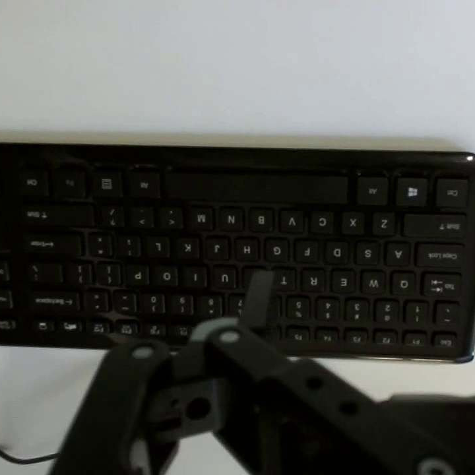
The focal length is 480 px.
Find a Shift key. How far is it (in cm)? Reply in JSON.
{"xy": [45, 215], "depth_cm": 30.8}
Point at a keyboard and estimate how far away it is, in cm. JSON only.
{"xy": [68, 246], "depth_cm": 31.1}
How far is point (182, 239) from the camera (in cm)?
30.6
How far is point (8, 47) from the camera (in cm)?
29.9
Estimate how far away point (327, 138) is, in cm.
30.3
